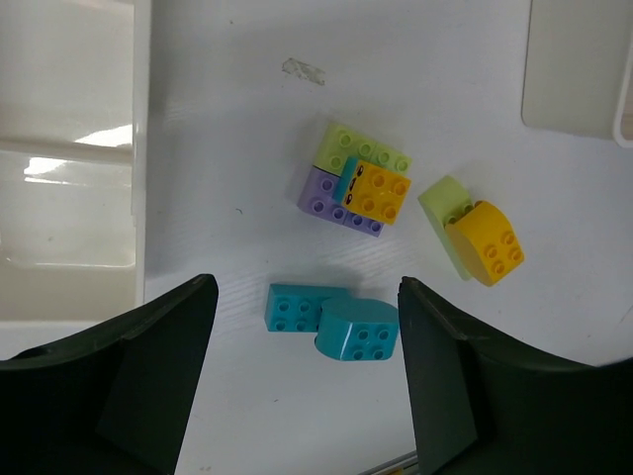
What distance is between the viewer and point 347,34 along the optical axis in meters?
0.261

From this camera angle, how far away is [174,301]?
11.3 centimetres

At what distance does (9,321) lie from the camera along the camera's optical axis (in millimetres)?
202

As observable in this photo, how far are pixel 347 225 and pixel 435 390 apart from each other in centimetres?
19.5

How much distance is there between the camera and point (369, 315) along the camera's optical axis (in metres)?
0.281

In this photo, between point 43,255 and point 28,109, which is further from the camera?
point 43,255

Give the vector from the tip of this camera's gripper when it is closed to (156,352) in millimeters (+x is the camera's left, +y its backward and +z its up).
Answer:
(34, 52, -12)

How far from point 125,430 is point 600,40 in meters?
0.313

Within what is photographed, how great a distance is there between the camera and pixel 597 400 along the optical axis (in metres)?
0.043

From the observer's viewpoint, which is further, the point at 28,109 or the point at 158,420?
the point at 28,109

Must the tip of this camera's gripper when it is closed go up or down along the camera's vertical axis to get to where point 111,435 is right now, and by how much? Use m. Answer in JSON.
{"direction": "down", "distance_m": 0.023}

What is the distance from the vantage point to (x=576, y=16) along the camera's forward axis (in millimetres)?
253

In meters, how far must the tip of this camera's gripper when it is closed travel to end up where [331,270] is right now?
0.166

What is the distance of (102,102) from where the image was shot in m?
0.231

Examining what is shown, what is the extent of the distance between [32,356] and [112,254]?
0.677ft

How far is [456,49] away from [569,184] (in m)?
0.173

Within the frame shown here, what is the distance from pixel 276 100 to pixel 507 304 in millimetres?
293

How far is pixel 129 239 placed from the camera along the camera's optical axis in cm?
25.9

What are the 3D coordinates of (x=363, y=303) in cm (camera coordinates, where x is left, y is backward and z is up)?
(-3.6, -29.9, -4.8)

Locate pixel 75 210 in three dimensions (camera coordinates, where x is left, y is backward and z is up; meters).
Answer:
(0.153, -0.245, 0.020)

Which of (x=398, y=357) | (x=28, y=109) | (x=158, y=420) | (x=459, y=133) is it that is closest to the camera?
(x=158, y=420)

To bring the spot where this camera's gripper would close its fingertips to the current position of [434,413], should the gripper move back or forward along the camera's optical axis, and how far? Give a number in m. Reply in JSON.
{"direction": "back", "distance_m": 0.054}

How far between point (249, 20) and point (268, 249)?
154mm

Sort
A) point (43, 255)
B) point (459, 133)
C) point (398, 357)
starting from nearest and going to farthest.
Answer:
point (43, 255), point (459, 133), point (398, 357)

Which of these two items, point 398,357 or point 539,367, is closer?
point 539,367

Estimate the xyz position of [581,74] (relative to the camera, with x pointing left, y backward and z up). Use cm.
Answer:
(-17.5, -25.4, 11.0)

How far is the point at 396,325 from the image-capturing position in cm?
27.8
